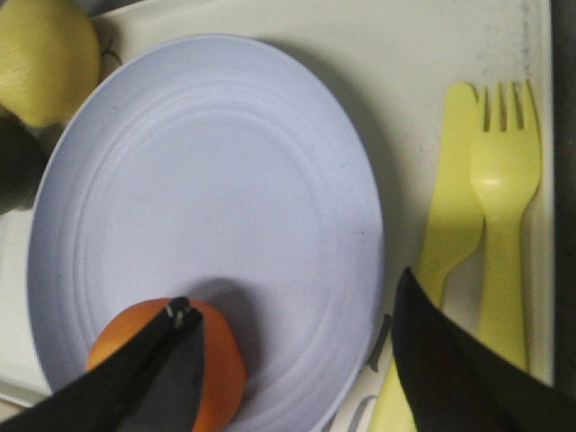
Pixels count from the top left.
[request] Left or right: which way does the plate at (x=209, y=177) travel to reach the tray at (x=389, y=58) in this shot? Answer in JSON.
[reply] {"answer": "right"}
[request] gripper needs to back off from the tray at (x=389, y=58) — up or down in the frame? Answer in JSON.
[reply] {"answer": "down"}
[request] When the plate at (x=209, y=177) is moved to the tray at (x=389, y=58), is the motion up or down in the image? Answer in JSON.
[reply] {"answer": "up"}
[request] Would the gripper's fingertips be past the tray at (x=389, y=58) after a 20 centimetres push forward? Answer in JSON.
[reply] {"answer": true}
[request] Picture the gripper moving 8 centimetres forward the way it points: would its fingertips end up past the plate at (x=209, y=177)? Answer in JSON.
[reply] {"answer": false}
